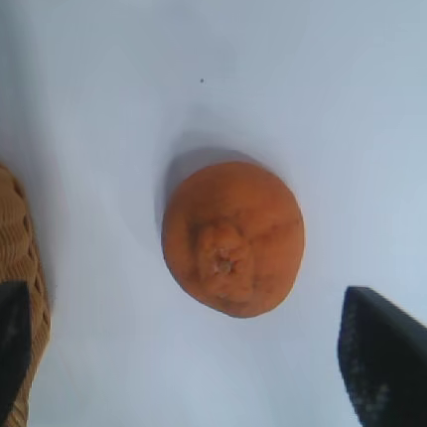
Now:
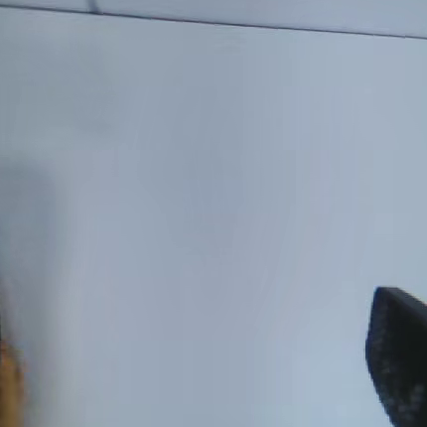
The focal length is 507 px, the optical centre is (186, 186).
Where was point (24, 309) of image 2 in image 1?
[10, 135]
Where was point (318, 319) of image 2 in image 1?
[330, 93]
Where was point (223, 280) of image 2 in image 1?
[210, 68]
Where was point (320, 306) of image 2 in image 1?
[331, 77]
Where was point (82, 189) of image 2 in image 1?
out of view
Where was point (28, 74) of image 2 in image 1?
out of view
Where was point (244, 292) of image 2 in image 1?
[236, 77]
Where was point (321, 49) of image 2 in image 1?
out of view
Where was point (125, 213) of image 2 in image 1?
[86, 13]
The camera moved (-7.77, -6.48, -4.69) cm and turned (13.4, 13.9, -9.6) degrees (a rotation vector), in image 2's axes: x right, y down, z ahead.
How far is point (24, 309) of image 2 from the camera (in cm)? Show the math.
In image 1: (10, 135)
Lens distortion: small
Without the rotation = (10, 135) rotated by (-13.4, -13.9, 9.6) degrees = (-140, 212)
Shift in x = -140 - 24 = -164 px
Pixels from centre = -140 - 186 = -326 px
Depth = (focal length * move right - pixels from centre * move ahead) / shift = (507 * (-7.77) - (-326) * (-4.69)) / (-164) = (-3939.39 - 1528.94) / (-164) = -5468.33 / (-164) = 33.3 cm
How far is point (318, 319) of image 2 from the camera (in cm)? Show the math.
In image 1: (330, 93)
Lens distortion: small
Without the rotation = (330, 93) rotated by (-13.4, -13.9, 9.6) degrees = (205, 228)
Shift in x = 205 - 318 = -113 px
Pixels from centre = 205 - 186 = 19 px
Depth = (focal length * move right - pixels from centre * move ahead) / shift = (507 * (-7.77) - 19 * (-4.69)) / (-113) = (-3939.39 - (-89.11)) / (-113) = -3850.28 / (-113) = 34.1 cm
